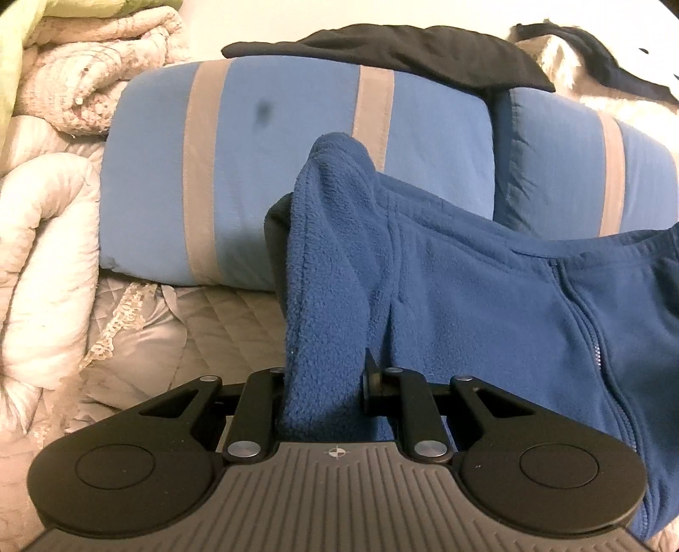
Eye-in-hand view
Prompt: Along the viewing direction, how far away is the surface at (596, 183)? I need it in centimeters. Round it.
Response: Approximately 29 centimeters.

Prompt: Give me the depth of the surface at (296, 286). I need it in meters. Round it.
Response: Approximately 0.11 meters.

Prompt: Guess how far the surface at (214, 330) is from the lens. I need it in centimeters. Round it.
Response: Approximately 36 centimeters.

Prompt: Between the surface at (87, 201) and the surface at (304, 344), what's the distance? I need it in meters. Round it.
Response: Approximately 0.39 meters.

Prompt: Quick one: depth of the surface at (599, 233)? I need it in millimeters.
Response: Approximately 313 millimeters.

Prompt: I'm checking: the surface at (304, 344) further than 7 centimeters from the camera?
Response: Yes.

